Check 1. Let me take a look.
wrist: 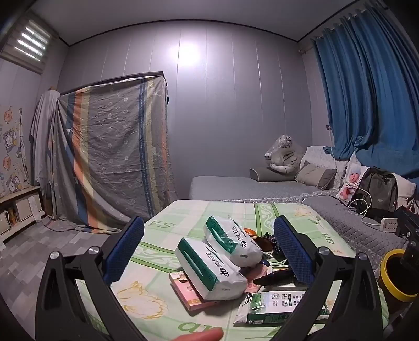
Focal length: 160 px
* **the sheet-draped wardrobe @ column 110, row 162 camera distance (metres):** 1.43
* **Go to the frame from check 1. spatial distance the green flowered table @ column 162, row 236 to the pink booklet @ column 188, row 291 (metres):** 0.27
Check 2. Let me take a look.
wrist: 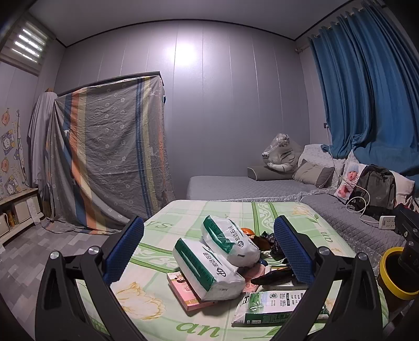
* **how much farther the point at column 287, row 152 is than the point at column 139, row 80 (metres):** 0.67
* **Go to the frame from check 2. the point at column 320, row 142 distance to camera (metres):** 2.03
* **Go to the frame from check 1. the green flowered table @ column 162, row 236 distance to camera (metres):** 0.48
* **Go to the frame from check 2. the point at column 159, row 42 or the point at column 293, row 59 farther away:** point at column 293, row 59
